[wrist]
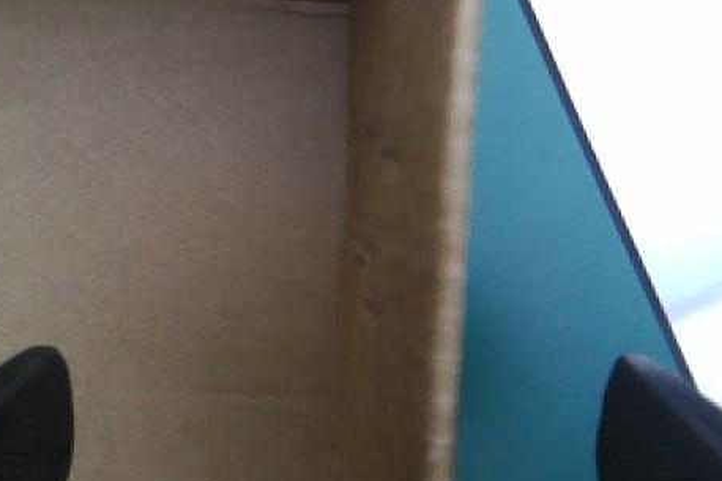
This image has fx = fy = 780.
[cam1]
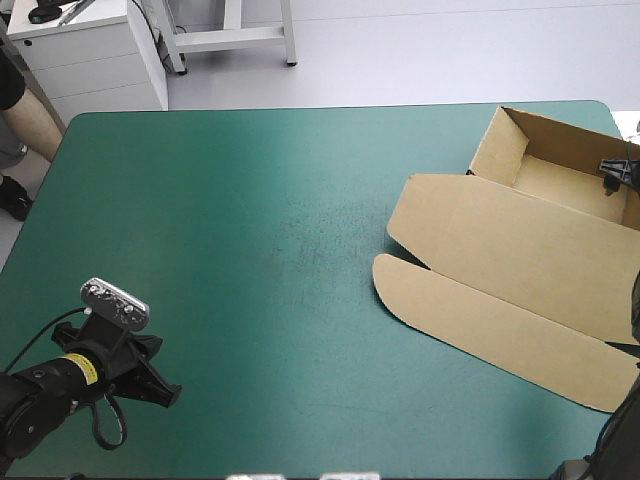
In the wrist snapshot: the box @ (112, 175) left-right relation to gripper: left
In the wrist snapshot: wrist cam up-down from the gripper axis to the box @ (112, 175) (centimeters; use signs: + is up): +1.2
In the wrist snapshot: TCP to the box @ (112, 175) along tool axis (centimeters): 7.7
